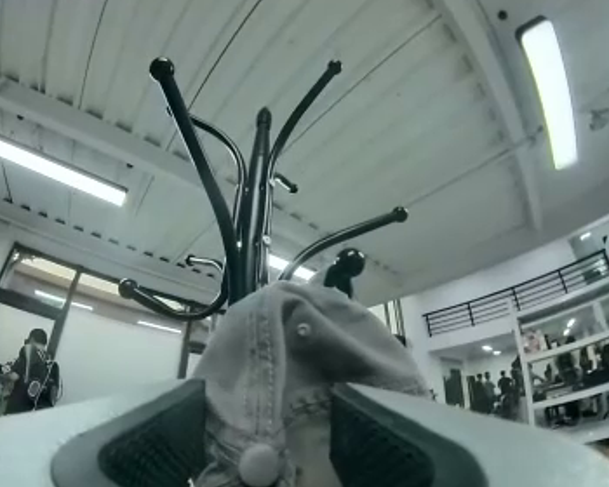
Pixel (x=93, y=298) is more remote from the camera than pixel (x=174, y=108) by 8.1 feet.
The straight-line distance between pixel (x=140, y=183) and pixel (x=93, y=298) is 6.1 feet.
Between pixel (x=174, y=108) and pixel (x=63, y=367), the distance is 12.1 feet.
Checking pixel (x=140, y=183) against pixel (x=425, y=113), the one with less depth is pixel (x=425, y=113).
Along the camera's viewing axis, pixel (x=242, y=131) is 5.6 feet out.
The distance from the camera to pixel (x=63, y=367) comes out to 7.0 feet.
Pixel (x=439, y=140) is at a depth of 5.9 feet.
The 3D distance between pixel (x=242, y=131) and pixel (x=439, y=140) comes to 4.7 feet.
